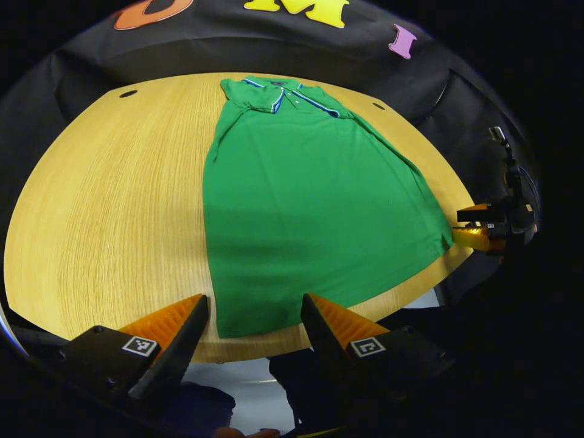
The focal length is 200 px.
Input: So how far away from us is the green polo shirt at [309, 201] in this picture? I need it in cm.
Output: 21.2 centimeters
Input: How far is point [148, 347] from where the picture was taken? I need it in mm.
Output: 50 millimeters
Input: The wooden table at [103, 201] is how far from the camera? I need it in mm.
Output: 140 millimeters
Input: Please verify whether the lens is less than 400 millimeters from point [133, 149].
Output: Yep
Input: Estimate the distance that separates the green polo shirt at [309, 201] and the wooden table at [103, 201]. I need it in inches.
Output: 9.5 inches
